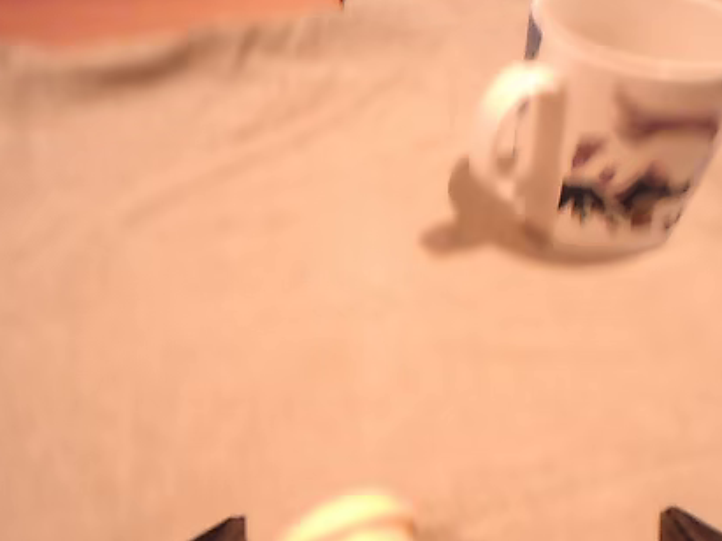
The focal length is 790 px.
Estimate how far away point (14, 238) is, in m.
0.275
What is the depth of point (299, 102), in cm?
36.7
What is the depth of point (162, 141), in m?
0.330
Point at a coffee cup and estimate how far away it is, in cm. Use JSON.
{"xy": [633, 109], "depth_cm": 25.9}
